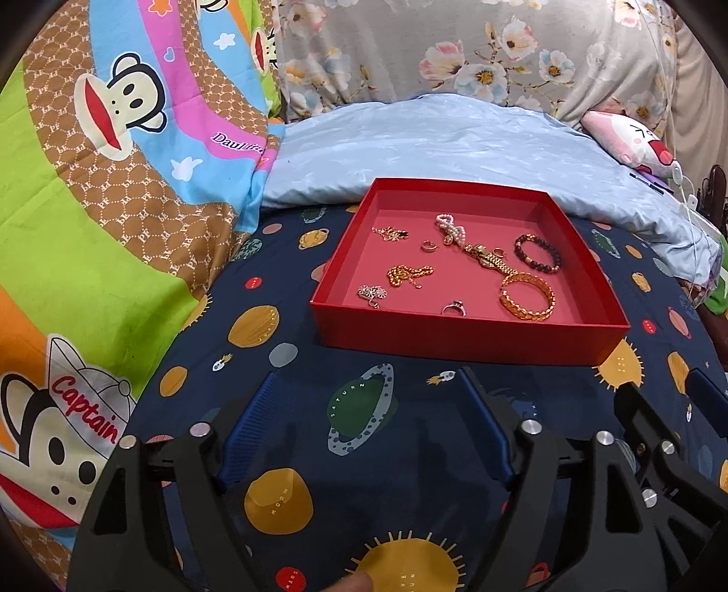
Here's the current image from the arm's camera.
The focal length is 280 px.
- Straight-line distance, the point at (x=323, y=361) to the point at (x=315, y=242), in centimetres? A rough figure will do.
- ~18 centimetres
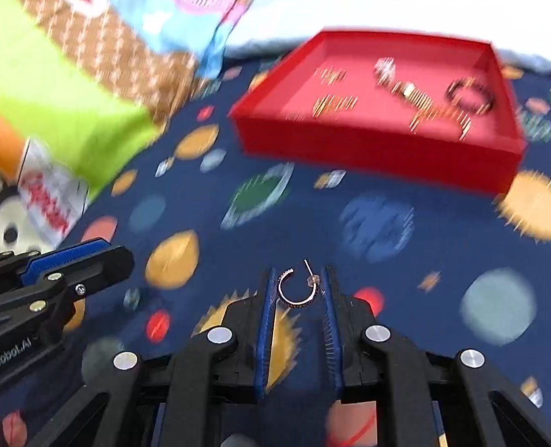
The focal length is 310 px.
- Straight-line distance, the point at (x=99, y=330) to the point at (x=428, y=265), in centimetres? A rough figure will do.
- ~24 centimetres
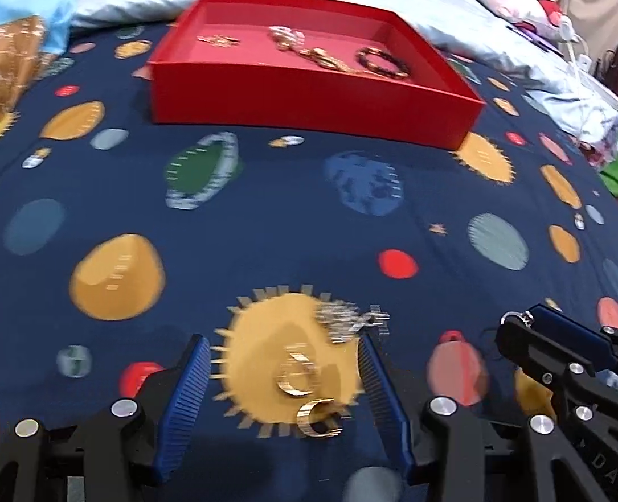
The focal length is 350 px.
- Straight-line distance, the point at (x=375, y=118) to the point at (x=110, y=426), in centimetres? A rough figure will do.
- ~24 centimetres
